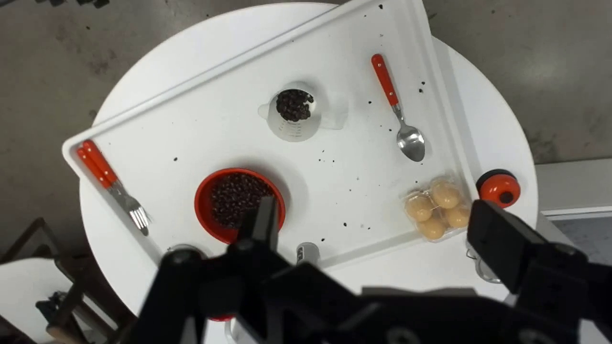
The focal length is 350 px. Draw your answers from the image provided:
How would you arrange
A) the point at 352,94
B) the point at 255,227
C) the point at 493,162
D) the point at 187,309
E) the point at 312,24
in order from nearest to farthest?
the point at 187,309, the point at 255,227, the point at 312,24, the point at 352,94, the point at 493,162

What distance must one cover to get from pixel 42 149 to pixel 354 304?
191.2 cm

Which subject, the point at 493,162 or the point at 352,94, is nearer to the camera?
the point at 352,94

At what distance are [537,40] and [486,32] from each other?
0.201 metres

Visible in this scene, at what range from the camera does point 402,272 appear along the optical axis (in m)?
0.748

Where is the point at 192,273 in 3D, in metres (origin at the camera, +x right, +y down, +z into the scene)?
(-0.032, 0.029, 0.100)

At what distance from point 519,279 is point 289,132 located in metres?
0.472

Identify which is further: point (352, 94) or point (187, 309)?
point (352, 94)

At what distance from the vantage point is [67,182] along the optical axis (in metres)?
1.650

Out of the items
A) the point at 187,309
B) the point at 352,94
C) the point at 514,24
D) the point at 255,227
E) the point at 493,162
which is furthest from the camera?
the point at 514,24

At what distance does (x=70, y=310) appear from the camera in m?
1.150

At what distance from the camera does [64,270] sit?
1.177 m

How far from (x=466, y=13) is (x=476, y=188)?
95.6 centimetres

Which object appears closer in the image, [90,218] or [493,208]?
[493,208]

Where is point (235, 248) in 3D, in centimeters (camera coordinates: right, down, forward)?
(-2.3, 2.5, 11.4)

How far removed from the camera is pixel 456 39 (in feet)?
4.479

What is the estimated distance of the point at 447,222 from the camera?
64.0 centimetres

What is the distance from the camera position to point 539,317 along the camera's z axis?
0.077m

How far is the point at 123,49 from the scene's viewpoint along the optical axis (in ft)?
4.527

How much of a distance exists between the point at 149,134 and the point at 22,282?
3.295ft

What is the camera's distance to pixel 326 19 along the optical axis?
1.697 feet

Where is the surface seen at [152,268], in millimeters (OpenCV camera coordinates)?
(-332, 210, 761)

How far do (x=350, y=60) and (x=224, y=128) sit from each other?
241 millimetres
